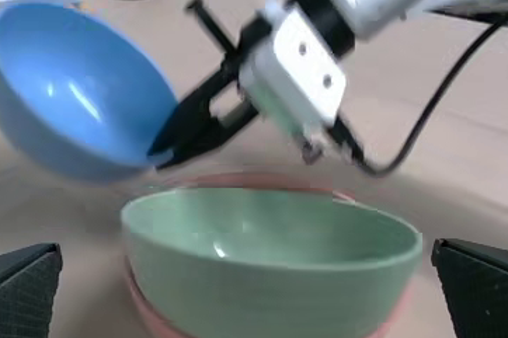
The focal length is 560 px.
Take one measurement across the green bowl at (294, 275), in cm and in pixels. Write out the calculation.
Actual size ≈ 11.2 cm
Endpoints: (132, 265), (408, 282)
Size in pixels = √((408 − 132)² + (282 − 265)²) = 277 px
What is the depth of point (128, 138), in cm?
36.9
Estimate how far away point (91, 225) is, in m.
0.367
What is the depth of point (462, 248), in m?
0.095
